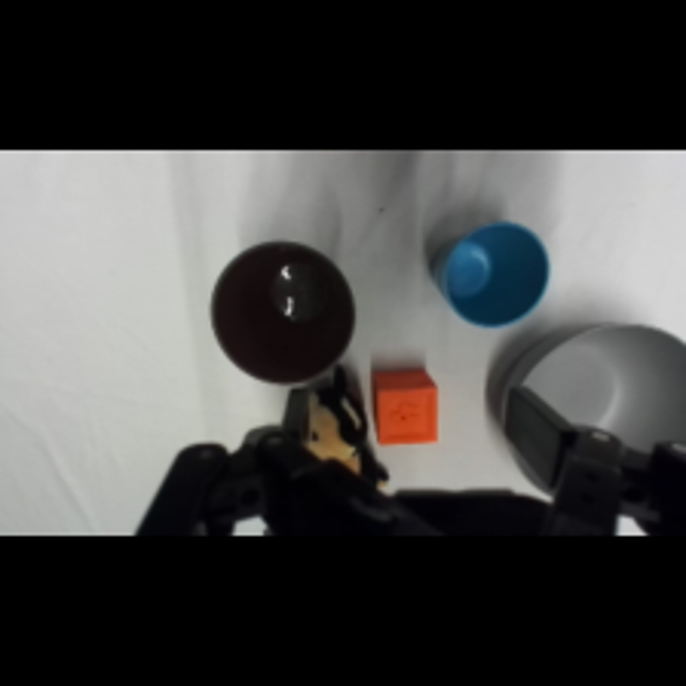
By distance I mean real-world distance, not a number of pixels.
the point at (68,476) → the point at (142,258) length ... 25 centimeters.
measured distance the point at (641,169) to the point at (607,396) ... 21 centimeters.
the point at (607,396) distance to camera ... 38 centimeters.
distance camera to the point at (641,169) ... 33 centimeters.
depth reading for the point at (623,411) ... 37 centimeters.
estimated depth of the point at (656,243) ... 35 centimeters.
